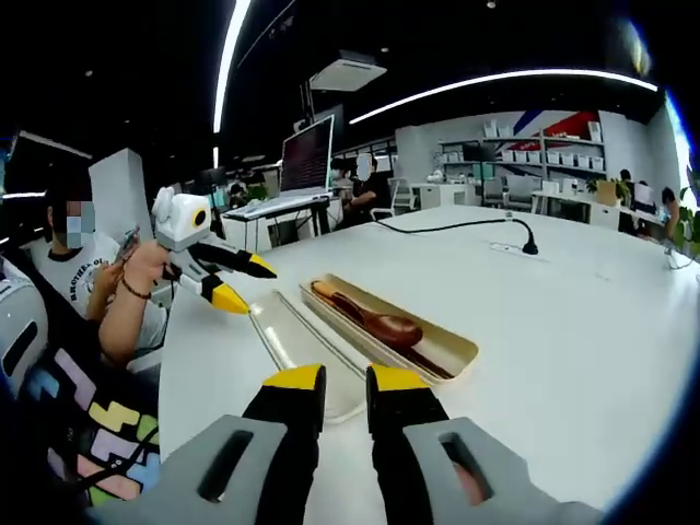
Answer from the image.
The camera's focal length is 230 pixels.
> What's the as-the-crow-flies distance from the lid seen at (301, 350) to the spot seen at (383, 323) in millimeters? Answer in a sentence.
The real-world distance between the lid seen at (301, 350) and the spot seen at (383, 323) is approximately 83 millimetres.
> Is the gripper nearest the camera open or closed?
The nearest gripper is open, with a gap between its tips.
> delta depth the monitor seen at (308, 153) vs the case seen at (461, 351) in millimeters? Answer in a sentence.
Depth-wise, the monitor seen at (308, 153) exceeds the case seen at (461, 351) by 521 millimetres.
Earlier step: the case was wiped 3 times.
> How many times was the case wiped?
3 times
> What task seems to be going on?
Two grippers seem to be handling a utensil case and its contents.
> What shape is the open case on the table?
Long rounded rectangle
